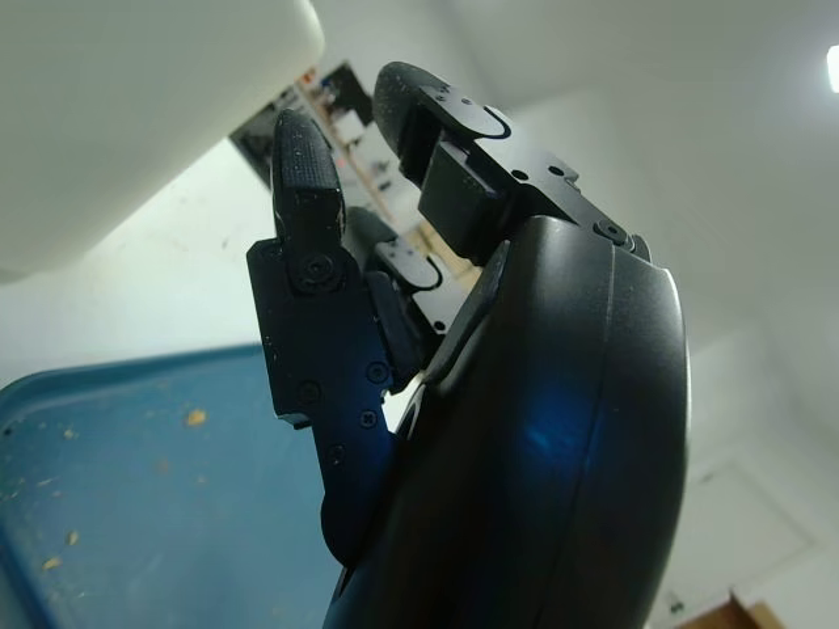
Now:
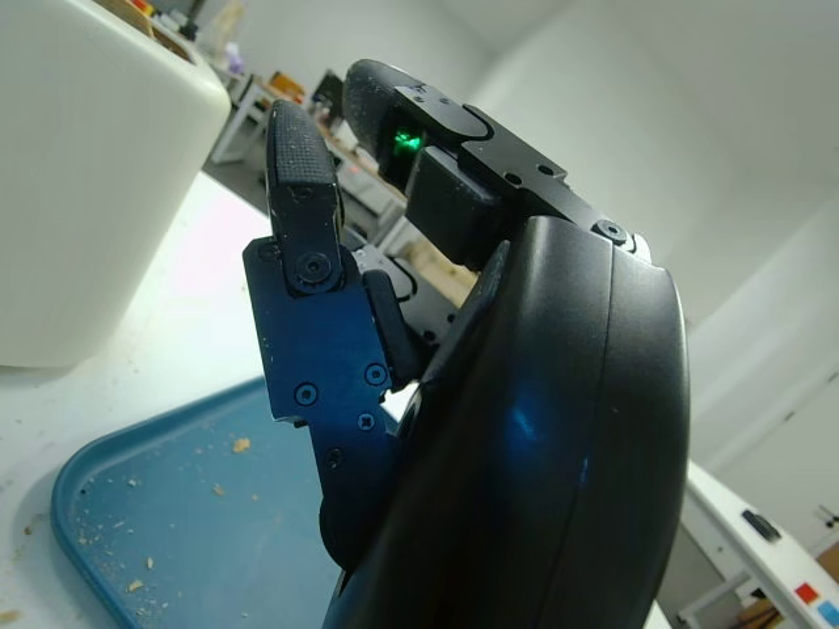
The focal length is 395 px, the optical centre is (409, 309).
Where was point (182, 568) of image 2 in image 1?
[108, 550]
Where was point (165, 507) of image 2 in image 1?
[101, 473]
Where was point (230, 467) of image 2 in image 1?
[179, 440]
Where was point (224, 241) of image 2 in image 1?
[216, 190]
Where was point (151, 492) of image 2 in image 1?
[88, 450]
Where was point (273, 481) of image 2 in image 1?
[221, 467]
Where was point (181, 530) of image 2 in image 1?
[114, 504]
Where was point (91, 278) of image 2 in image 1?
[91, 183]
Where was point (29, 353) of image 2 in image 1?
out of view
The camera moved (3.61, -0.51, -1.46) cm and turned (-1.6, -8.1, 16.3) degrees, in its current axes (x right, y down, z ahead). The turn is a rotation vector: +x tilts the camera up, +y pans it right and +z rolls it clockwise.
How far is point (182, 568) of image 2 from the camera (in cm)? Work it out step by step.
In image 1: (108, 550)
Lens distortion: small
Corrected for the turn = (108, 550) rotated by (1.6, 8.1, -16.3) degrees = (260, 577)
Shift in x = 260 − 182 = 78 px
Pixels from centre = 260 − 409 = -149 px
Depth = (focal length × move right − pixels from centre × move ahead) / shift = (395 × 3.61 − (-149) × (-1.46)) / 78 = (1425.95 − 217.54) / 78 = 1208.41 / 78 = 15.5 cm
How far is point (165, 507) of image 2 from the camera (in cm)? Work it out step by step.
In image 1: (101, 473)
Lens distortion: small
Corrected for the turn = (101, 473) rotated by (1.6, 8.1, -16.3) degrees = (234, 512)
Shift in x = 234 − 165 = 69 px
Pixels from centre = 234 − 409 = -175 px
Depth = (focal length × move right − pixels from centre × move ahead) / shift = (395 × 3.61 − (-175) × (-1.46)) / 69 = (1425.95 − 255.5) / 69 = 1170.45 / 69 = 17.0 cm
